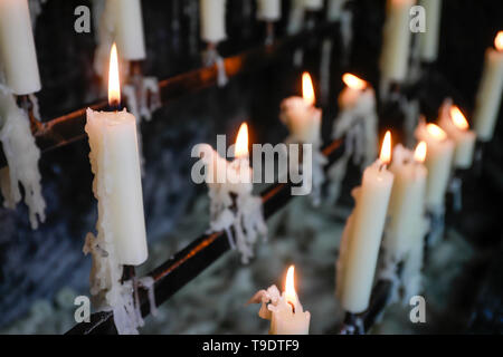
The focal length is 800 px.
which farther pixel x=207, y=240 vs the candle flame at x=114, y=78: Pixel x=207, y=240.
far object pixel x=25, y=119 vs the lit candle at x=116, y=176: Pixel x=25, y=119.
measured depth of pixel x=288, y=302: 440 mm.
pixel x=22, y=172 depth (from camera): 500 mm.
